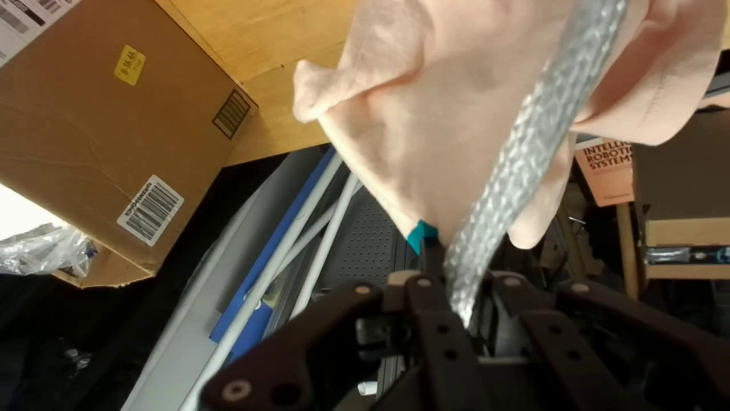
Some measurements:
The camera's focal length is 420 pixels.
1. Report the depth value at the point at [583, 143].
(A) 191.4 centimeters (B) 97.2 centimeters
B
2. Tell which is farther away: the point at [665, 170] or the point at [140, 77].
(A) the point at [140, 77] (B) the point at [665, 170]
B
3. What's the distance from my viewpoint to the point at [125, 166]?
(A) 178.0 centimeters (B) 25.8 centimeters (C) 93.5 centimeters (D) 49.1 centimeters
D
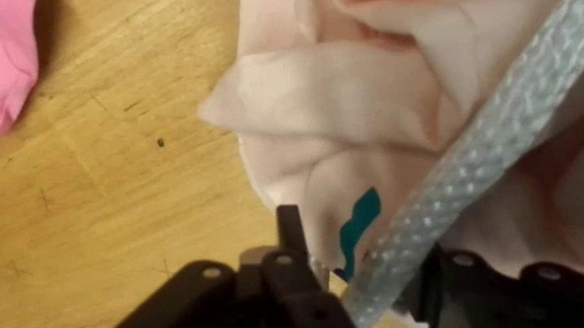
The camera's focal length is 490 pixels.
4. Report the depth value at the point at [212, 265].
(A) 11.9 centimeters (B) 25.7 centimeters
A
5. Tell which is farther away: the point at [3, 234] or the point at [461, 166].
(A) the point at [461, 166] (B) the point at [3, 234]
B
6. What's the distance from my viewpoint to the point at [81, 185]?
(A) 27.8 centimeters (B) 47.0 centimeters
A
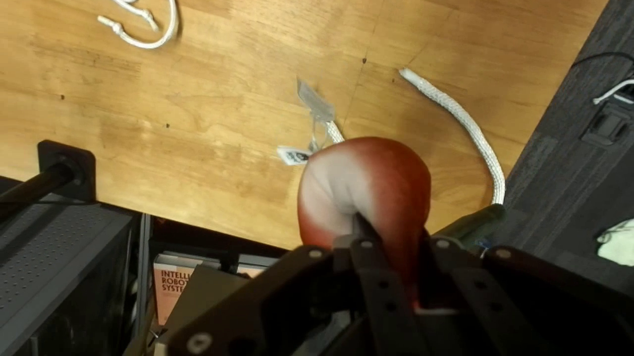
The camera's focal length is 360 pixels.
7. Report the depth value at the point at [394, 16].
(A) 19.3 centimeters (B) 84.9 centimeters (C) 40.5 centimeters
C
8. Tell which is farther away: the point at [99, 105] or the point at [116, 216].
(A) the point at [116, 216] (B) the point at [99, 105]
A
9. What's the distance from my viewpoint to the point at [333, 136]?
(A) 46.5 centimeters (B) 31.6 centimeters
A
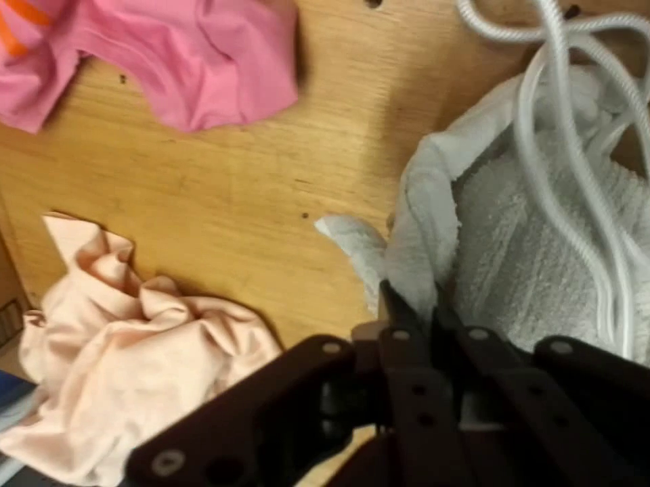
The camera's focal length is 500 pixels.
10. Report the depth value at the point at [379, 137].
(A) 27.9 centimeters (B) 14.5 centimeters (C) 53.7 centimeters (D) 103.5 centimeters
A
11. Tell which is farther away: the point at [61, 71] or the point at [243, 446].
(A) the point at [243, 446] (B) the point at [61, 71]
B
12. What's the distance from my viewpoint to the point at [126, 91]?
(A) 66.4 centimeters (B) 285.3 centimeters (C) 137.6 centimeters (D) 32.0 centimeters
D
